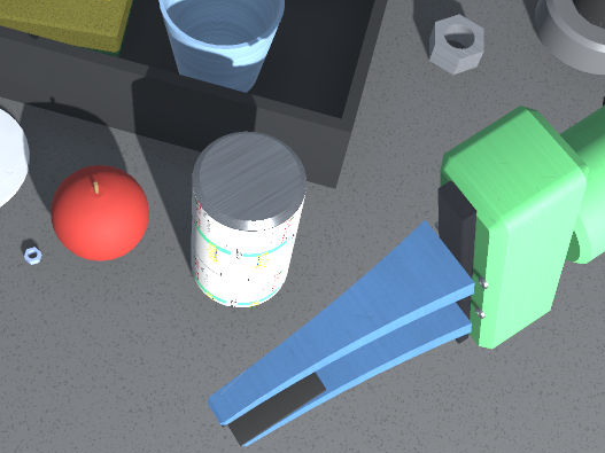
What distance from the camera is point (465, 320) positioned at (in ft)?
1.271

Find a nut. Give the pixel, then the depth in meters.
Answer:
[460, 34], 0.766 meters

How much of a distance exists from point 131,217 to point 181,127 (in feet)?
0.300

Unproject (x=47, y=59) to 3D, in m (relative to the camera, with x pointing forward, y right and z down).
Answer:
(0.646, -0.169, -0.111)

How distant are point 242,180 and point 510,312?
0.208 metres

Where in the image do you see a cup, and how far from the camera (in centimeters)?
[220, 16], 72.6 centimeters

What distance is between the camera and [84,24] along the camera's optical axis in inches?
27.67

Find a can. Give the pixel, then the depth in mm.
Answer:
[245, 217], 543 mm

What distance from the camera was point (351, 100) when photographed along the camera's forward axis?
0.645m

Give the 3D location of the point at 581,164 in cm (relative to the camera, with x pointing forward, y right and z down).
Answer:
(31.8, 9.2, -2.0)

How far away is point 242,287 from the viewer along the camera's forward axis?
614 mm

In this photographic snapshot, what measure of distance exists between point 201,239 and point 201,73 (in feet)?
0.503

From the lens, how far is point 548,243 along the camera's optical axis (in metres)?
0.347

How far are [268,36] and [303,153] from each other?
8.3 cm

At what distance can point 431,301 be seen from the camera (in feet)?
1.134

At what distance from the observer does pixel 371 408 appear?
0.627 metres

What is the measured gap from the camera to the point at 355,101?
64.5 cm
